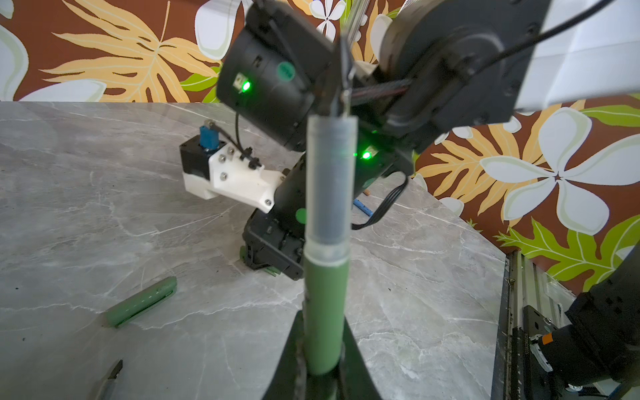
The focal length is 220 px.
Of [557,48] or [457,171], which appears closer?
[557,48]

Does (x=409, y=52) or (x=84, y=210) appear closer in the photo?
(x=409, y=52)

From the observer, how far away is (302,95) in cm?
13.2

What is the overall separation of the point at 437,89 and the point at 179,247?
29.7cm

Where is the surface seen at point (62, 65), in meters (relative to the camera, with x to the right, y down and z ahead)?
(-0.389, -0.188, 0.341)

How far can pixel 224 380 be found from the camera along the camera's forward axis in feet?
0.67

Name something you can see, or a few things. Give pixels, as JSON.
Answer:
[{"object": "dull green pen", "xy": [324, 294]}]

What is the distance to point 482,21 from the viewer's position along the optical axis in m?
0.10

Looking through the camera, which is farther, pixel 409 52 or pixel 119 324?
pixel 119 324

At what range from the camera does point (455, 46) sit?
0.10 m

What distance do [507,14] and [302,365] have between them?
14.8 centimetres

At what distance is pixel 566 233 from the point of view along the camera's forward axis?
0.52 m

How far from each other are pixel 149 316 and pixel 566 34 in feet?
1.11

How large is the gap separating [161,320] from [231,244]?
0.340ft

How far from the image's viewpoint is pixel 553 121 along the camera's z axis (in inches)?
19.11

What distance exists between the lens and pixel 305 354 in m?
0.07

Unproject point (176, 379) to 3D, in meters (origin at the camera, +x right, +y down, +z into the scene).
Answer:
(-0.122, 0.146, 0.193)

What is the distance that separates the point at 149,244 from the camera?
0.26m
